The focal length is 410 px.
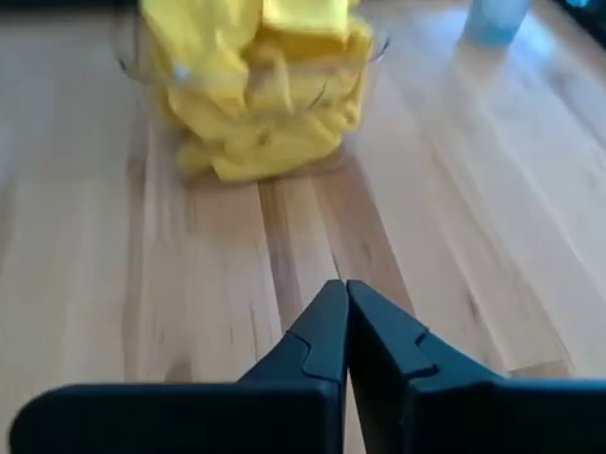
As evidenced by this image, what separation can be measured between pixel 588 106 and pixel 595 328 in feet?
0.805

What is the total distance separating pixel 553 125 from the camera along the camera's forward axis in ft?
1.249

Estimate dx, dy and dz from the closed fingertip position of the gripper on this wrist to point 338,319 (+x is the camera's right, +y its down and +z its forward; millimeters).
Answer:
(-5, 0, -28)

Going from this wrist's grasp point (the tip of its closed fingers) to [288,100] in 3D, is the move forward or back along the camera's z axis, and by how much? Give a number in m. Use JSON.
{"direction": "forward", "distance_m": 0.159}

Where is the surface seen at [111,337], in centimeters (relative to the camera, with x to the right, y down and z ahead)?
(-11.9, 6.9, 25.6)

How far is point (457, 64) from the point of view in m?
0.432

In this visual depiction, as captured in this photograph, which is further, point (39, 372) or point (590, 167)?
point (590, 167)

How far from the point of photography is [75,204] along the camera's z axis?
12.37 inches

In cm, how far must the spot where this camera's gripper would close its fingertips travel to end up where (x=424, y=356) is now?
4.4

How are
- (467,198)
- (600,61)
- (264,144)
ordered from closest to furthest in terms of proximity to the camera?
(264,144), (467,198), (600,61)

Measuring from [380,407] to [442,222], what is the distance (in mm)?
261

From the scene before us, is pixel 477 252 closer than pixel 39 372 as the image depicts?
No

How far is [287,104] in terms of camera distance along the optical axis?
270mm

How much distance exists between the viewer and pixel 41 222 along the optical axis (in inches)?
11.97

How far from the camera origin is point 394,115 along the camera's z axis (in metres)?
0.383

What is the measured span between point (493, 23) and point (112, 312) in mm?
458

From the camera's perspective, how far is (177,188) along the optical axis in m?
0.326

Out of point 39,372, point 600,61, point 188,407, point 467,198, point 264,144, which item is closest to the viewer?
point 188,407

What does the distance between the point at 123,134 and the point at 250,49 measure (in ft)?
0.512

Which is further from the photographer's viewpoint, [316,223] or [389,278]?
[316,223]

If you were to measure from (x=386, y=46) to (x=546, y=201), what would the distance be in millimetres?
228

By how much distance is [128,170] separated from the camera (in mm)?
336

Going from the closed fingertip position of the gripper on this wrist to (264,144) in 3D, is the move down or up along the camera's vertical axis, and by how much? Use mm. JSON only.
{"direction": "up", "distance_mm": 78}

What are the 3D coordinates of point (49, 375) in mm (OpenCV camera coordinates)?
(-149, 87, 242)

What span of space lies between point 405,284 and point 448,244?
1.95 inches

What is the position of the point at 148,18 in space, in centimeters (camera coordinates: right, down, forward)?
(-10.2, -13.8, 27.2)

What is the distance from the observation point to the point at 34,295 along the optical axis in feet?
0.888
